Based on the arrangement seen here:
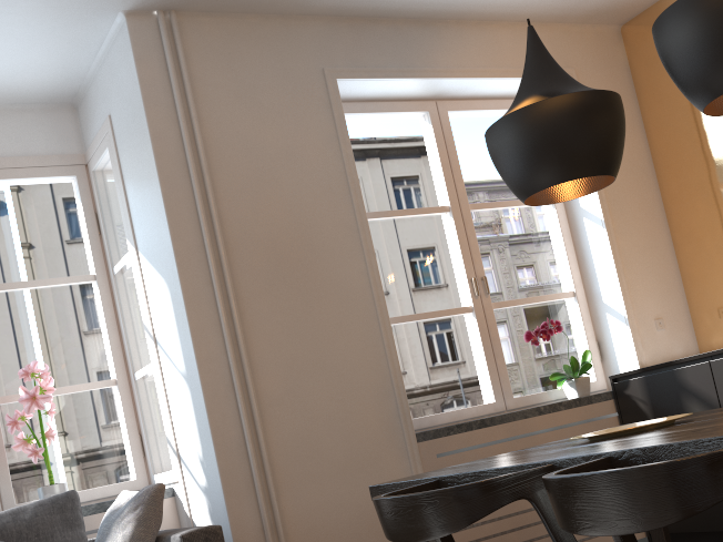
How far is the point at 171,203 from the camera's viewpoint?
411 centimetres

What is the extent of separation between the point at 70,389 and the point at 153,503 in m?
1.48

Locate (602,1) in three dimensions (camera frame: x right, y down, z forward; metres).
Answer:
(1.25, -1.39, 5.27)

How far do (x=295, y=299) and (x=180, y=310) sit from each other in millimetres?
506

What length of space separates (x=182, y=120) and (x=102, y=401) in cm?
5101

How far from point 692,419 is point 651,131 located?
3076 millimetres

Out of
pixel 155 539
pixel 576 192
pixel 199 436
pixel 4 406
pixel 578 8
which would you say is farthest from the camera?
pixel 4 406

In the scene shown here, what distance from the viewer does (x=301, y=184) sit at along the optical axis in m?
4.43

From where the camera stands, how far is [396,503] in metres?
2.30

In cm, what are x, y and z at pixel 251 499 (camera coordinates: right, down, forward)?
(-45, 93, 393)

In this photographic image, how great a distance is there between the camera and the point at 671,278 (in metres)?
5.38

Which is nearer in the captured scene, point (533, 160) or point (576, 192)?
point (533, 160)

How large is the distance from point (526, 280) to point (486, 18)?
183 ft

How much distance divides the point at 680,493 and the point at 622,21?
4447mm

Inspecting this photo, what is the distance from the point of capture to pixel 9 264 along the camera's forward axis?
55.8m

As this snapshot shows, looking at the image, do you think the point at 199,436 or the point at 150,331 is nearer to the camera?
the point at 199,436

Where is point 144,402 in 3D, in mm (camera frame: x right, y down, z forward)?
(-3690, 2242, 16523)

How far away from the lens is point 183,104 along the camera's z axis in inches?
168

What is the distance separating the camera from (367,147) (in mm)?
54688

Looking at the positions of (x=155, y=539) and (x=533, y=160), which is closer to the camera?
(x=533, y=160)

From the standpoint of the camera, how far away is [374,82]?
4.81m

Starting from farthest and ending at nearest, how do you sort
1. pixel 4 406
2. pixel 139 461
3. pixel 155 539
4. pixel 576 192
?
1. pixel 4 406
2. pixel 139 461
3. pixel 155 539
4. pixel 576 192

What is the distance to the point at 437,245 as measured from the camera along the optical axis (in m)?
53.9
